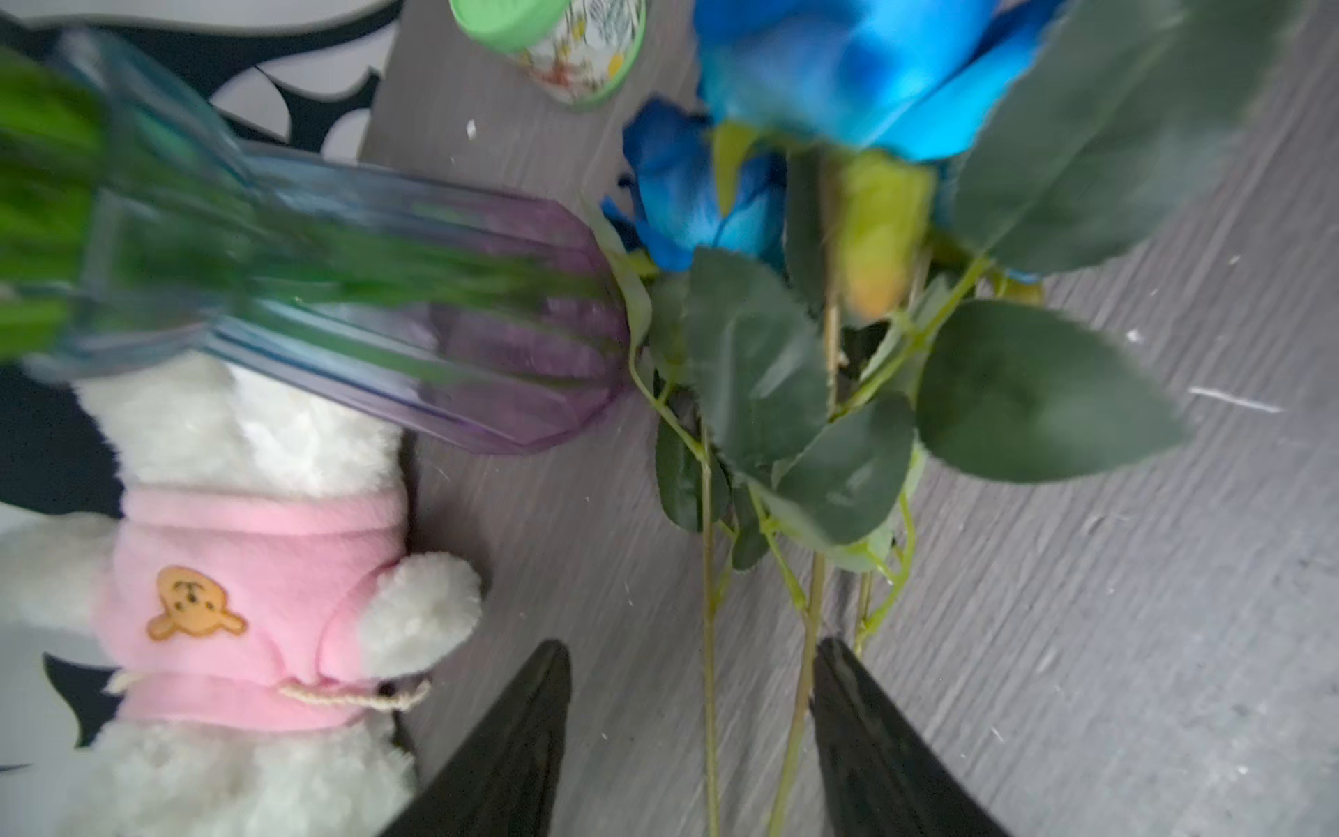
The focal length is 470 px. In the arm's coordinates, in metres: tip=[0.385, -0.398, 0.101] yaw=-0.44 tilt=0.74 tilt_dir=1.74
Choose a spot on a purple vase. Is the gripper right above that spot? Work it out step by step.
Purple vase: pixel (522, 340)
Going straight down, the gripper lands at: (787, 580)
Gap right in the picture ≈ -0.065 m
Gap up in the picture ≈ 0.075 m
Picture right, in the arm's axes = (cos(yaw), sin(yaw)) = (cos(-0.44), sin(-0.44)) = (0.905, -0.426)
Picture up, in the arm's axes = (-sin(yaw), cos(yaw)) = (0.426, 0.905)
Move = gap right · picture right + gap up · picture up = -0.065 · (0.905, -0.426) + 0.075 · (0.426, 0.905) = (-0.027, 0.096) m
New position = tip + move = (0.385, -0.398) + (-0.027, 0.096) = (0.358, -0.302) m
Distance to move = √((-0.027)² + 0.096²) = 0.100 m
Lined up (within 0.02 m)? 0.100 ≥ 0.02, so no
